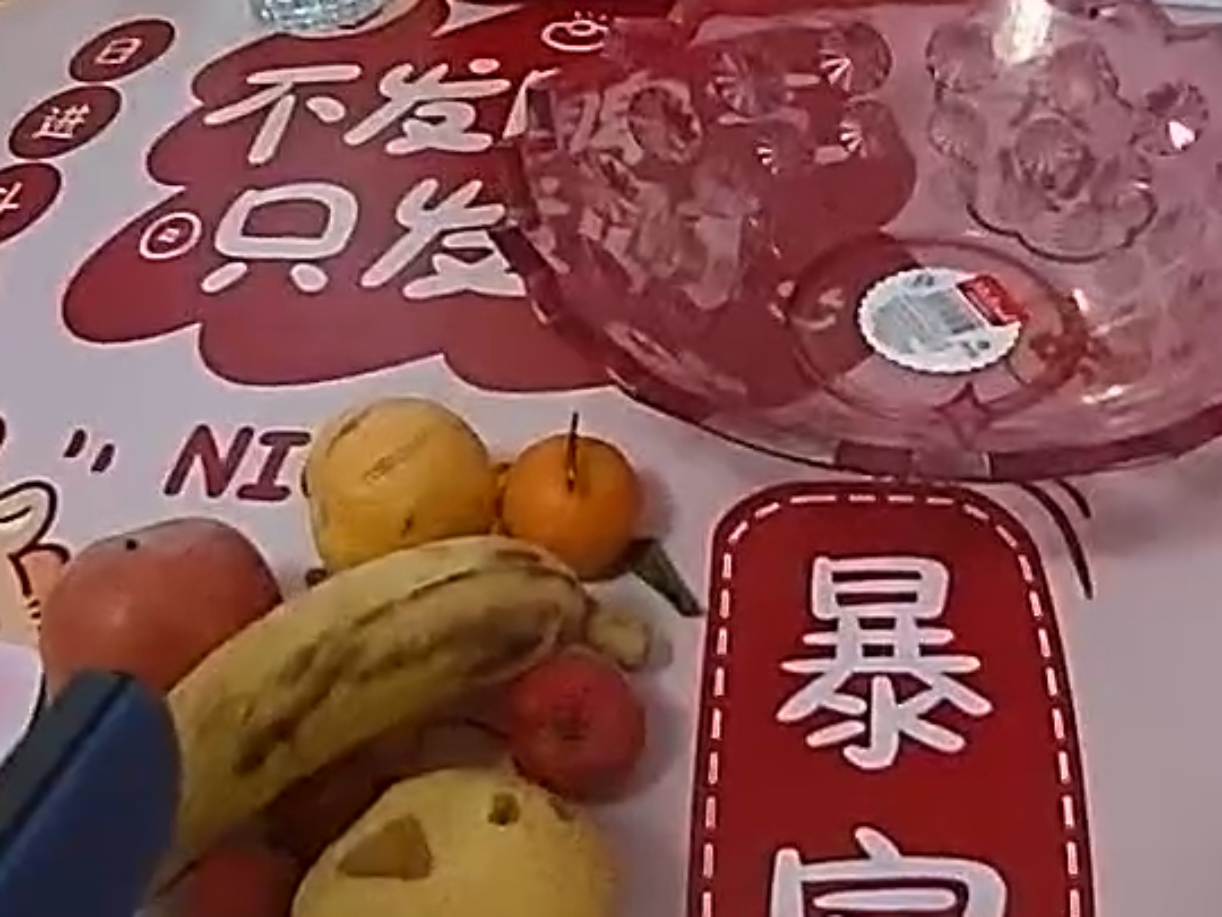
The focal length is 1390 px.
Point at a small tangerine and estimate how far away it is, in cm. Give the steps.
Location: (580, 496)
Opposite edges: (507, 461), (644, 535)
Size in pixels = sqrt((644 - 507)**2 + (535 - 461)**2) = 156 px
True size ~ 4.3 cm
Depth = focal length * true size / size in pixels = 1390 * 4.3 / 156 = 38.3 cm
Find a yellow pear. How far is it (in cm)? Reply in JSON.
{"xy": [455, 911], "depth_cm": 24.5}
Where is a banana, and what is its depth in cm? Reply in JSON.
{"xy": [372, 666], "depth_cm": 28.9}
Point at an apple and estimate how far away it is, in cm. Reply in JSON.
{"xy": [157, 598], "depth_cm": 30.7}
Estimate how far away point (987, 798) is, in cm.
32.3
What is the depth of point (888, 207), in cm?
51.3
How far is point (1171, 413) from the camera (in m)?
0.372
